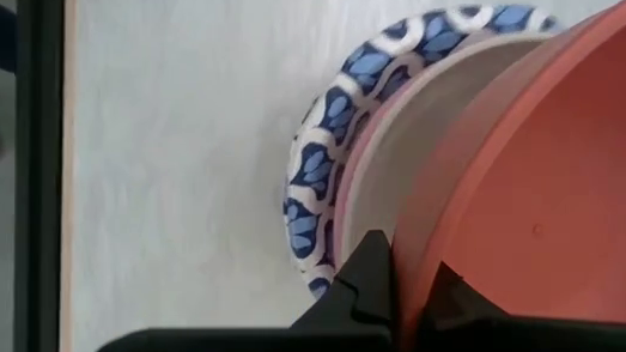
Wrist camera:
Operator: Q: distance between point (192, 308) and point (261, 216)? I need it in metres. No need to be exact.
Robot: 0.06 metres
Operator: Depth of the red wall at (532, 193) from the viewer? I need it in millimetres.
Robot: 116 millimetres from the camera.
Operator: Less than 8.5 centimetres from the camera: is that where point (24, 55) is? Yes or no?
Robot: No
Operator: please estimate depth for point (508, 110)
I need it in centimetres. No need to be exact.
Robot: Close to 7 centimetres.
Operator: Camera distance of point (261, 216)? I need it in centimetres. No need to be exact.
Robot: 21 centimetres.
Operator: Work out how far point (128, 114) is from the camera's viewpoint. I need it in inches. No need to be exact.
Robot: Depth: 8 inches.
